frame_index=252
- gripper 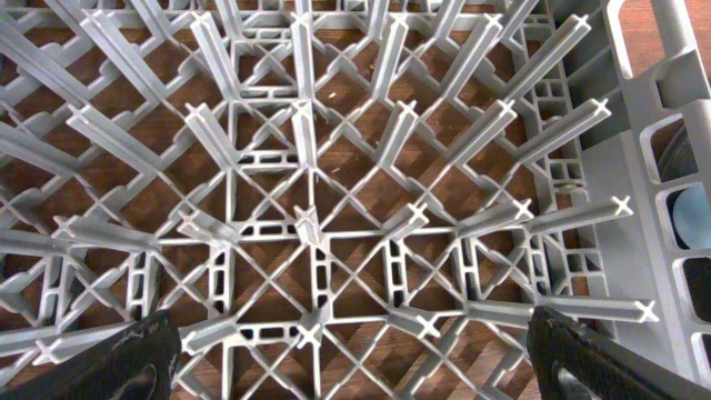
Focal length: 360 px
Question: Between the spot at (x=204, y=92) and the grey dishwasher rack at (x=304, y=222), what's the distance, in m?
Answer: 0.160 meters

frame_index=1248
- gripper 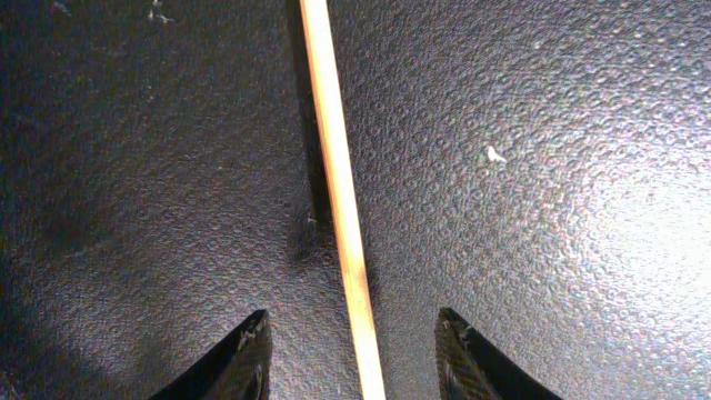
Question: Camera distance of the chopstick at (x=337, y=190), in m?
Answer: 0.100 meters

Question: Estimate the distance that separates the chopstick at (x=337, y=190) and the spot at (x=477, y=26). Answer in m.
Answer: 0.057 meters

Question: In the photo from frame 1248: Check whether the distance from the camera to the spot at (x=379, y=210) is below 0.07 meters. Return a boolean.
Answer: False

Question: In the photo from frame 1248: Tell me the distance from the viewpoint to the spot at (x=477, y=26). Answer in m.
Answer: 0.094 meters

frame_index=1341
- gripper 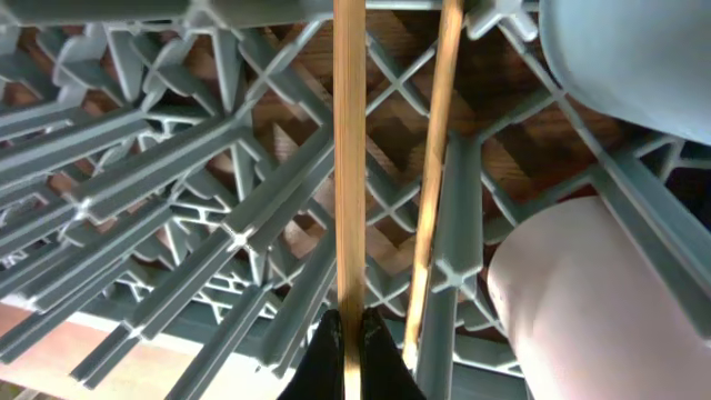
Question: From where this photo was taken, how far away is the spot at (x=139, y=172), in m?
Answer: 0.120 meters

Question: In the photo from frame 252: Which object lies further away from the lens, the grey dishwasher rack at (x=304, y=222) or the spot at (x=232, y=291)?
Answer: The spot at (x=232, y=291)

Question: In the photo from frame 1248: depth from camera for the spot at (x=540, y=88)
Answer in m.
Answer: 0.098 meters

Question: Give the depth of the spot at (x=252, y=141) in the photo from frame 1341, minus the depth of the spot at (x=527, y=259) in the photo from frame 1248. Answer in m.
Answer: 0.061 meters

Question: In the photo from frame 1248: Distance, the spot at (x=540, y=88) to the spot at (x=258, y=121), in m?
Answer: 0.078 meters

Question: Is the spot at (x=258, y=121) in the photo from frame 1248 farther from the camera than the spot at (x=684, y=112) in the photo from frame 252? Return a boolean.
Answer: False

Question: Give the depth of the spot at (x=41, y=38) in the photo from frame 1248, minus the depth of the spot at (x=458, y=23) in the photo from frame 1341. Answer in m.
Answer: -0.024 meters

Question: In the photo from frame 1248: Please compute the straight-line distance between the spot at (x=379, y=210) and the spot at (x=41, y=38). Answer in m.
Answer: 0.097 meters

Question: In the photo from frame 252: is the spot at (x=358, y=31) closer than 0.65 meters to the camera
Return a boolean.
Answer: True

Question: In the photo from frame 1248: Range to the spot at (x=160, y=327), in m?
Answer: 0.110 meters

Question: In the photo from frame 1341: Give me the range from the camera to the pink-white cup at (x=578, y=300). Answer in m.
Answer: 0.103 meters

